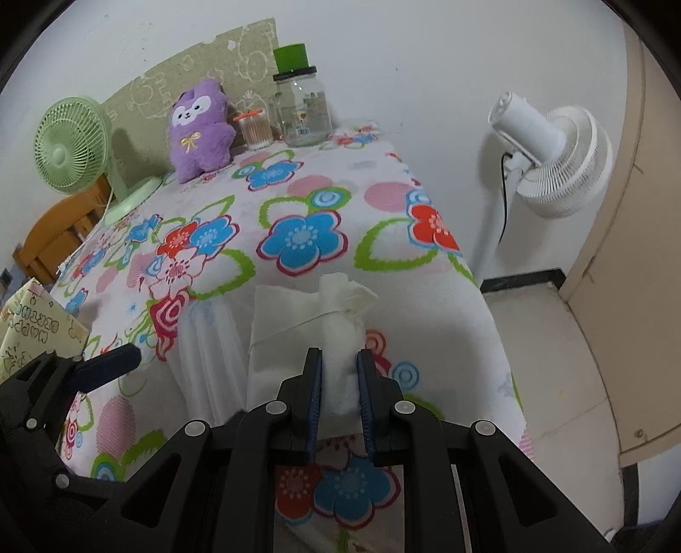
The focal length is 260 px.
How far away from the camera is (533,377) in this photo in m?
0.752

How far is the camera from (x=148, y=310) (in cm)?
19.9

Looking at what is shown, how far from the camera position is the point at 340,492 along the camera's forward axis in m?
0.099

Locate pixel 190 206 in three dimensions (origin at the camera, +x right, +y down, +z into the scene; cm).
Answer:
(-21.5, -12.4, 32.5)

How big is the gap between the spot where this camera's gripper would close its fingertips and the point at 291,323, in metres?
0.034

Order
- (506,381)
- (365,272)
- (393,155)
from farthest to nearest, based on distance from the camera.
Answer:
(393,155) > (365,272) > (506,381)

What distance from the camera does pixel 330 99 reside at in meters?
0.444

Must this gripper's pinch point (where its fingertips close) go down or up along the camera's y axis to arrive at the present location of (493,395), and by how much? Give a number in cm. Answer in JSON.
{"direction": "down", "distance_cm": 2.0}

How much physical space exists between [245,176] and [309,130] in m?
0.131

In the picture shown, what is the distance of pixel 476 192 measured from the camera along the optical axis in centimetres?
62.7

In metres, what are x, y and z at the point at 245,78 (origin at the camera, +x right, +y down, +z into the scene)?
(-0.194, -0.446, 0.388)

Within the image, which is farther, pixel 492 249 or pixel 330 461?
pixel 492 249

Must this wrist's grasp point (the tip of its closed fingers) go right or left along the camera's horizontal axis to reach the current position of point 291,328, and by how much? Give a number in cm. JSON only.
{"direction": "left", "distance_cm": 2.6}

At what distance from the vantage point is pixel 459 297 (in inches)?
6.37

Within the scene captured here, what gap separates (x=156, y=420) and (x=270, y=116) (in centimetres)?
50.2

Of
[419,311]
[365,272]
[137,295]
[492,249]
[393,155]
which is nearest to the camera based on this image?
[419,311]

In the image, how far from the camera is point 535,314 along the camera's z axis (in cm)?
90.5

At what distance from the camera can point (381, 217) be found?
229mm

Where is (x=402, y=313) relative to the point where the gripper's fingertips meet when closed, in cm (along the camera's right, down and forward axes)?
(3.9, -2.3, 3.2)

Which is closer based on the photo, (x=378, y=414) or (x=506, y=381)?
(x=378, y=414)

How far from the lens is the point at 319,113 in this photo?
36.1cm

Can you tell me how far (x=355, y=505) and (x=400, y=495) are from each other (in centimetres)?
2.2

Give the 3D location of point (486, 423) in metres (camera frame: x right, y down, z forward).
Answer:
(0.047, 0.042, 0.066)

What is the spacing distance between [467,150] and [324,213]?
525mm

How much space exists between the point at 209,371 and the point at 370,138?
0.409 metres

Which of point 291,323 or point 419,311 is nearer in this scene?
point 291,323

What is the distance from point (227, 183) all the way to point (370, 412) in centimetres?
38.4
